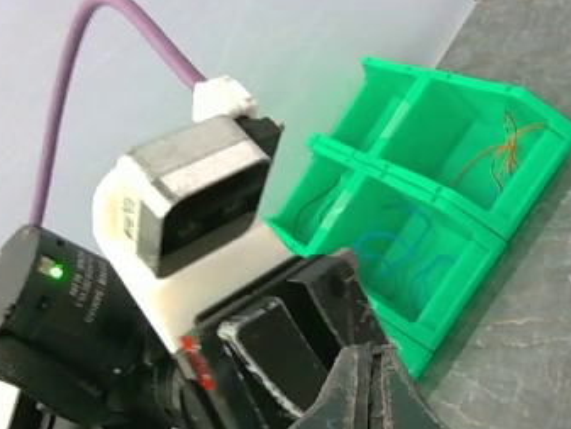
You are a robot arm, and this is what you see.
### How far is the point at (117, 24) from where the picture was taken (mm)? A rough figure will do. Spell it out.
Seven hundred forty-nine millimetres

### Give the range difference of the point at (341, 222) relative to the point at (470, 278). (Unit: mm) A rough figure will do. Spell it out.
One hundred twenty-five millimetres

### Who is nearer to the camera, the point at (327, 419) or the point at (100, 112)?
The point at (327, 419)

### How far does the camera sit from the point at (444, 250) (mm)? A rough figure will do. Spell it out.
Six hundred sixty-six millimetres

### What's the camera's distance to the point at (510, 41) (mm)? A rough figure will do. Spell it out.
Seven hundred fifty-three millimetres

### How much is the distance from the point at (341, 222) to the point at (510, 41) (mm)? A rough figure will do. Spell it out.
Two hundred ninety-two millimetres

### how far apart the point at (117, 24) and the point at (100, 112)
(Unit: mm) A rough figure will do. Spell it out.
Ninety-four millimetres

